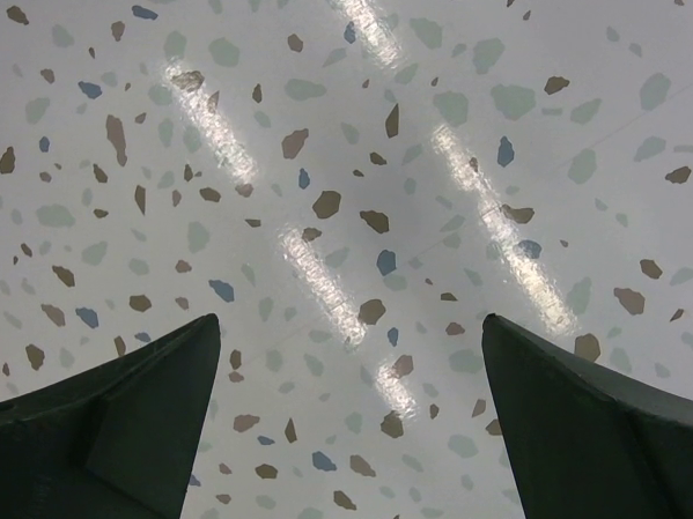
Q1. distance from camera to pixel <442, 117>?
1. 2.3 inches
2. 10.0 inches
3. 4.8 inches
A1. 2.

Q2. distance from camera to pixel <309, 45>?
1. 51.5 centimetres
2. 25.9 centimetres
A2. 2.

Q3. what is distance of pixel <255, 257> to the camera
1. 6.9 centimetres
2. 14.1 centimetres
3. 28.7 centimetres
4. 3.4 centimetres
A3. 3.

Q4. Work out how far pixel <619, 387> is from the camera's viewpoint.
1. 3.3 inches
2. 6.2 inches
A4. 1.

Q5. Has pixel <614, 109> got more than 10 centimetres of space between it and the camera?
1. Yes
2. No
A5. 1.

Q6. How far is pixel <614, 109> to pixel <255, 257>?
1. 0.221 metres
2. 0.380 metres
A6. 1.

